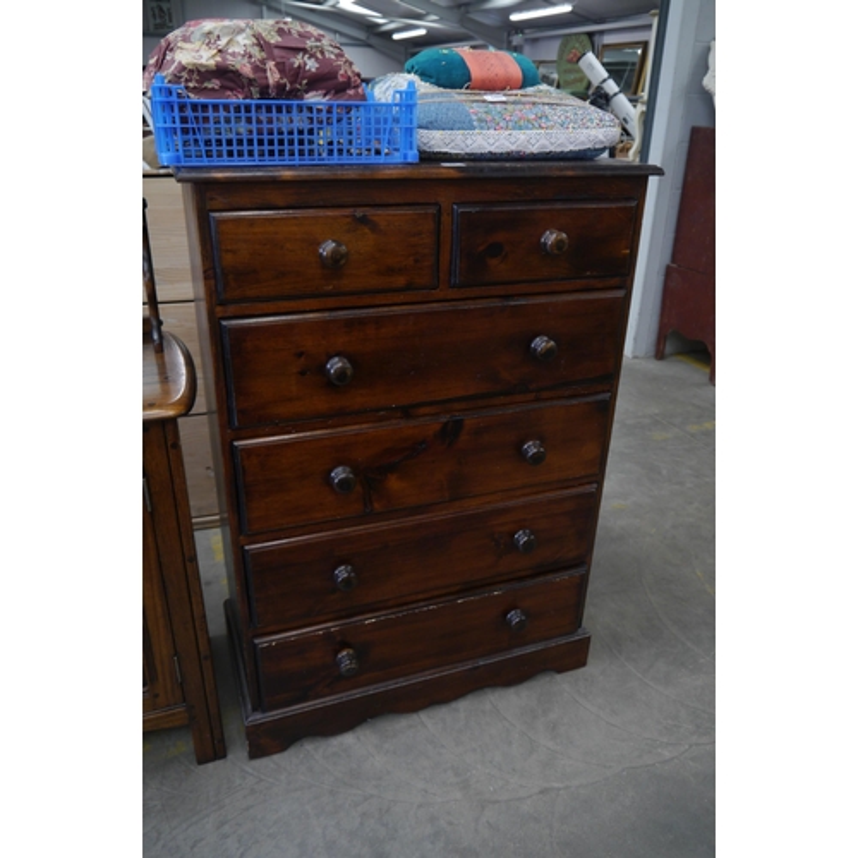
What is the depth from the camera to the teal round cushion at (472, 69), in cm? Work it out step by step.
Opposite edges: (404, 65), (538, 73)
Physical span across the view ≈ 26.7 cm
Span in pixels = √((538 − 404)² + (73 − 65)²) = 134 px
Focal length ≈ 680 px
Distance from the camera = focal length × physical span ÷ span in pixels = 680 × 26.7 ÷ 134 = 135.5 cm
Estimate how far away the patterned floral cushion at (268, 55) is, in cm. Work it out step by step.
Opposite edges: (143, 68), (359, 73)
Physical span across the view ≈ 34.3 cm
Span in pixels = √((359 − 143)² + (73 − 68)²) = 216 px
Distance from the camera = focal length × physical span ÷ span in pixels = 680 × 34.3 ÷ 216 = 108.0 cm
